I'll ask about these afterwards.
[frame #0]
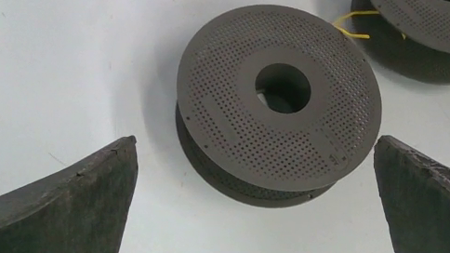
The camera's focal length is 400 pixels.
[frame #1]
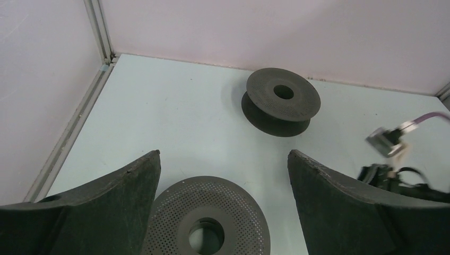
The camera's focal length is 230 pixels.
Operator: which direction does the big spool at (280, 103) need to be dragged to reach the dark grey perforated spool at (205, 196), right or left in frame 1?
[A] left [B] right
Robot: A
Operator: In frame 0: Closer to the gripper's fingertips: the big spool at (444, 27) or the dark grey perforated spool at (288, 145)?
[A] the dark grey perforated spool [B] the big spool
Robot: A
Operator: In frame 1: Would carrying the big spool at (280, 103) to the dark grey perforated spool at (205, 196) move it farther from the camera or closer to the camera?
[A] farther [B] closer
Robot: B
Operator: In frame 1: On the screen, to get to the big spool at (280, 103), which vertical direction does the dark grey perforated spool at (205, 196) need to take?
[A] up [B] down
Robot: A
